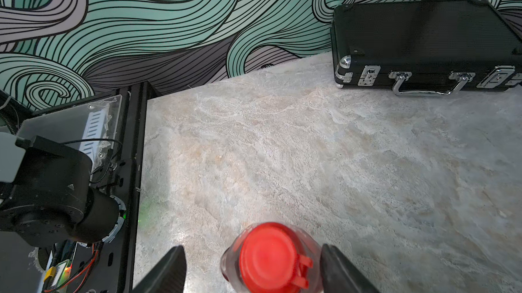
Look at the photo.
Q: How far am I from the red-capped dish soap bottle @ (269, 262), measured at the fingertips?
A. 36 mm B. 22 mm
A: B
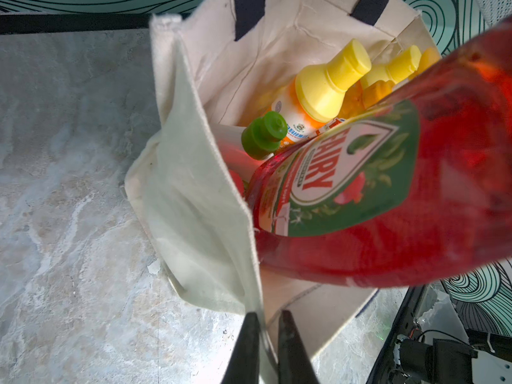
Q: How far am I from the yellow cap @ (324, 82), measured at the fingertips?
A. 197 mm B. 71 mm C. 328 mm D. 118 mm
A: A
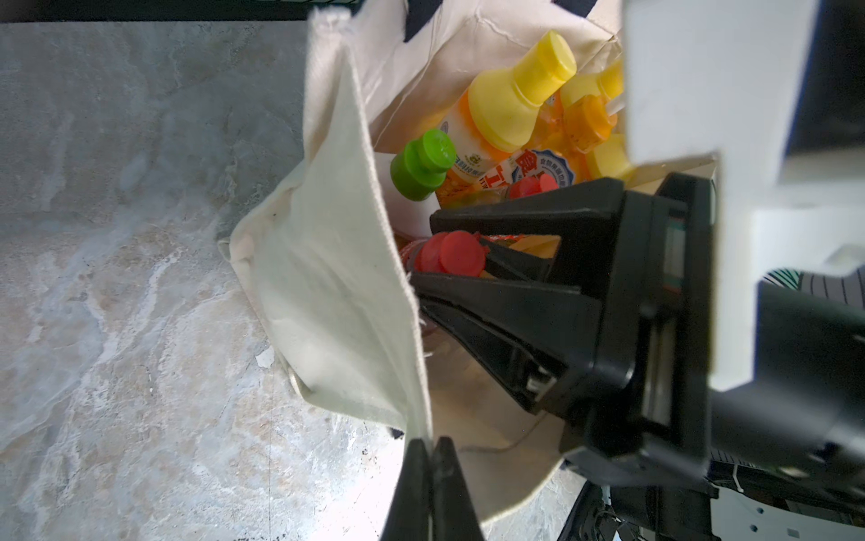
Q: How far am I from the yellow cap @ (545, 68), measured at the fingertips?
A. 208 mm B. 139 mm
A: A
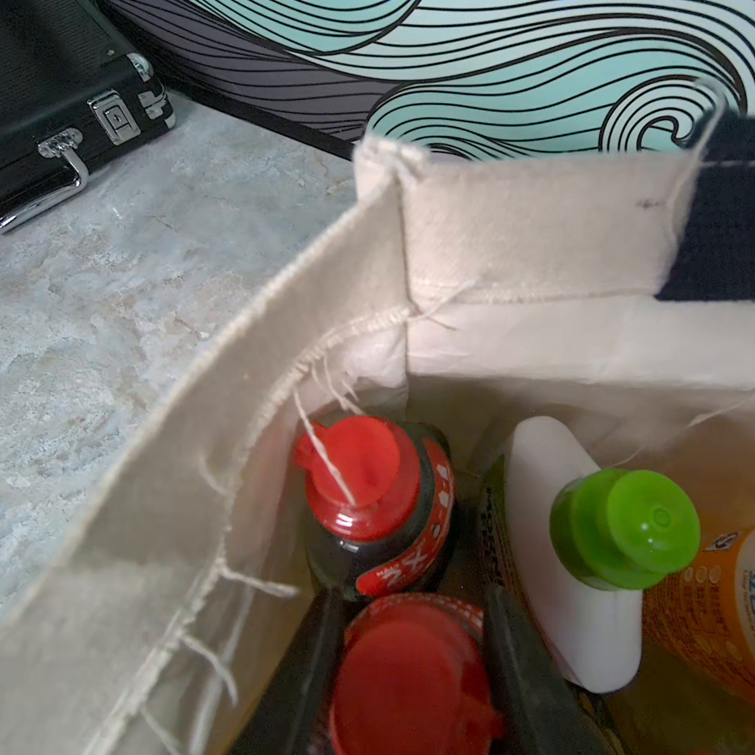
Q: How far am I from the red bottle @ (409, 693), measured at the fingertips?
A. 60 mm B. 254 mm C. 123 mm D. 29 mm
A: D
